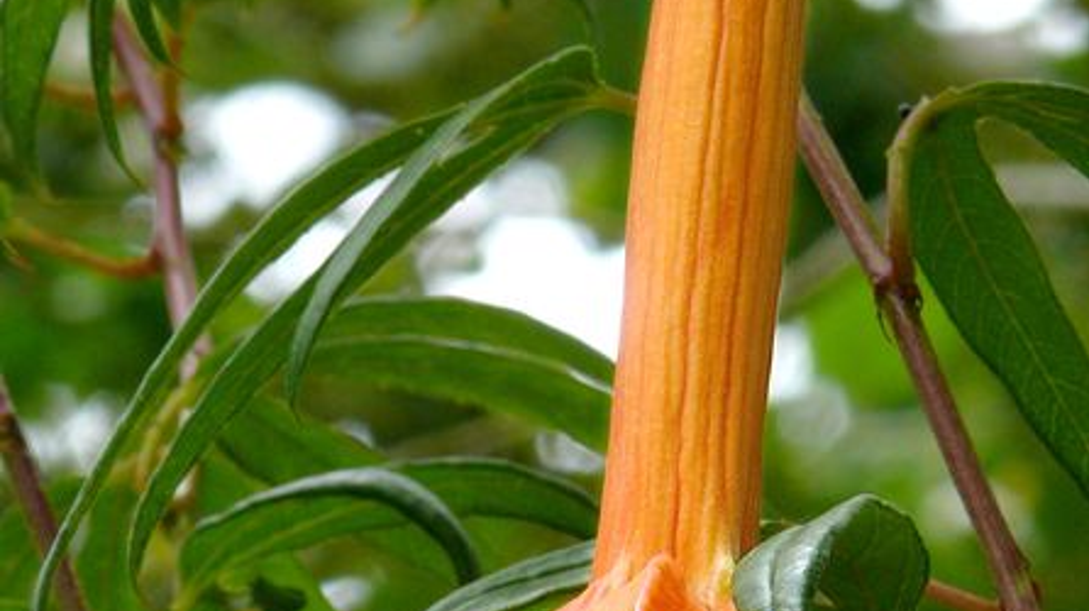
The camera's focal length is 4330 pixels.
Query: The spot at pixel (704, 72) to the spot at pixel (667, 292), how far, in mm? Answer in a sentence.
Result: The segment joining the spot at pixel (704, 72) and the spot at pixel (667, 292) has a length of 18 millimeters.
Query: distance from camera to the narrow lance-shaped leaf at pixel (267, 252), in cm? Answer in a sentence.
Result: Relative to the camera, the narrow lance-shaped leaf at pixel (267, 252) sits at a depth of 36.6 centimeters.
